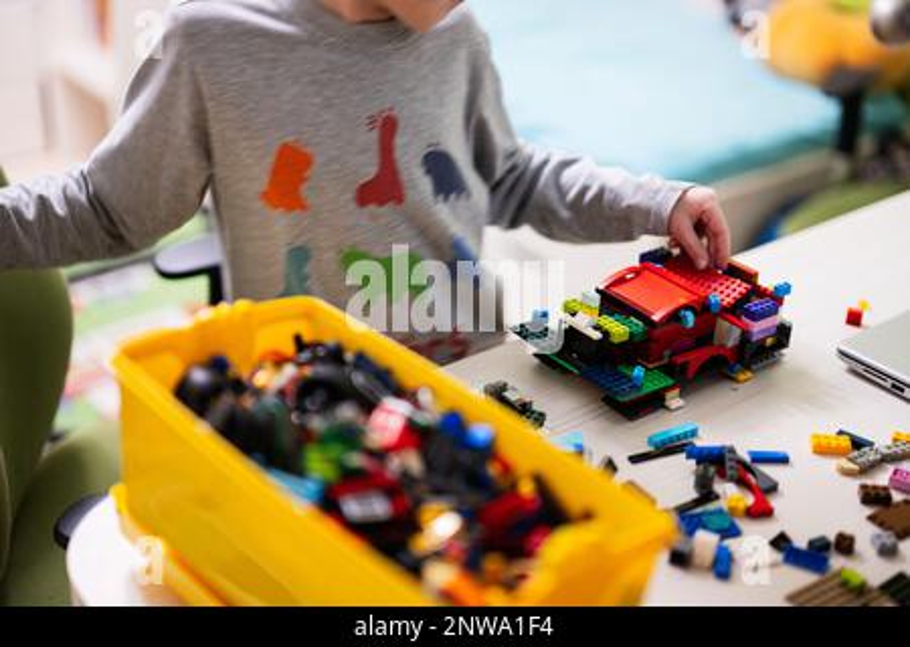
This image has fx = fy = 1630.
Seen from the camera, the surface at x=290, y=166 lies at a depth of 49.9 inches.
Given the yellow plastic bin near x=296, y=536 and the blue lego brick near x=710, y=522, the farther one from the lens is the blue lego brick.
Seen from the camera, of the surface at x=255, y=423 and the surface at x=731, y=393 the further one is the surface at x=731, y=393.
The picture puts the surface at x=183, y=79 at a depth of 48.0 inches.
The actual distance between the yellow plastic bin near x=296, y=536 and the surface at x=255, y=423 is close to 2.7 inches.
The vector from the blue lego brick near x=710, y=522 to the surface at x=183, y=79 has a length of 20.2 inches.
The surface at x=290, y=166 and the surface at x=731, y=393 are 15.0 inches apart.
